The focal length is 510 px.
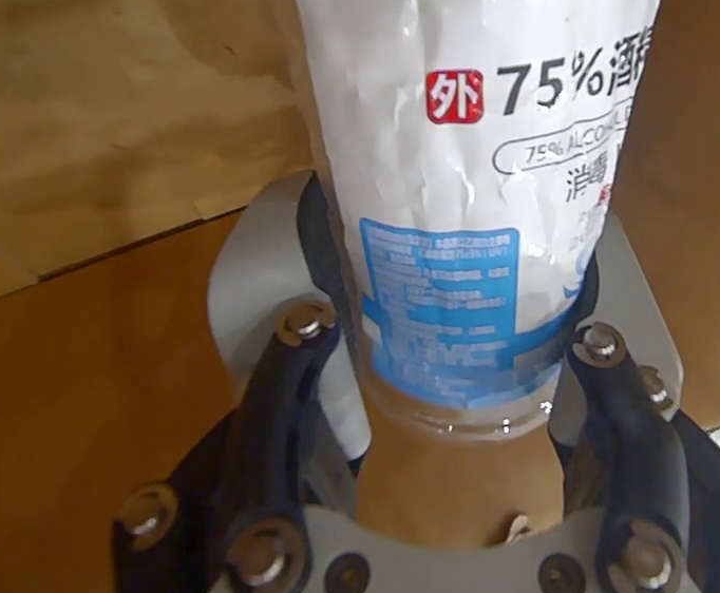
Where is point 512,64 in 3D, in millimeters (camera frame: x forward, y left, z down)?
(62, -20, -31)

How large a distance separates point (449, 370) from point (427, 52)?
6.3 cm

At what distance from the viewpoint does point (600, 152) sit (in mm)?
77

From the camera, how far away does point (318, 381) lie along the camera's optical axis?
9.4cm

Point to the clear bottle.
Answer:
(479, 83)

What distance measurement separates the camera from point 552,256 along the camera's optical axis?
0.087 m

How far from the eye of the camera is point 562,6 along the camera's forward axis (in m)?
0.057

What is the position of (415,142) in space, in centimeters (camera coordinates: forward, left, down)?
(7.2, -0.8, -2.3)

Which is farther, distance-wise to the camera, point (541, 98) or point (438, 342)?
point (438, 342)

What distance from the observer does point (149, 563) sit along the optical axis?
75 mm

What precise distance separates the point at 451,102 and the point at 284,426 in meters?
0.053

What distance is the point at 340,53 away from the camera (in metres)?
0.068

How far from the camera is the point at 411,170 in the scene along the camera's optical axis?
7.6 cm

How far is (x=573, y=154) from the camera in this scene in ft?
0.240

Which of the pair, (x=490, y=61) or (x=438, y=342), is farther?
(x=438, y=342)

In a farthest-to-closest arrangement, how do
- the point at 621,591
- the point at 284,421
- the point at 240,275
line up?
1. the point at 240,275
2. the point at 284,421
3. the point at 621,591
